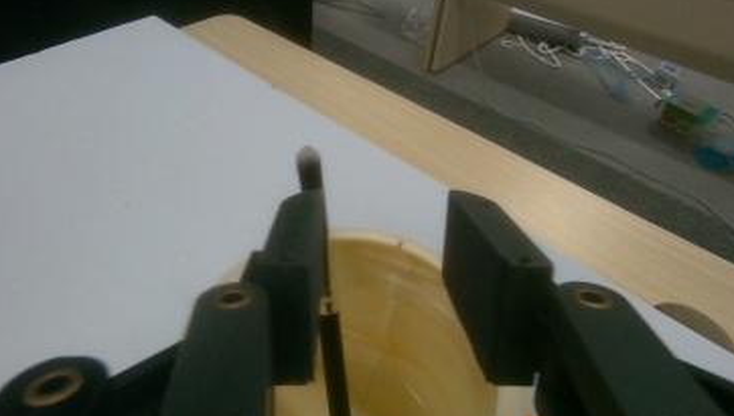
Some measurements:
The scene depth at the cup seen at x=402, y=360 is 7.4 inches.
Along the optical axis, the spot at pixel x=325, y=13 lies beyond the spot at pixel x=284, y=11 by 32.7 inches.
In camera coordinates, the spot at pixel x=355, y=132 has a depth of 14.7 inches.
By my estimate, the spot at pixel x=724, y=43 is 43.9 inches from the camera.
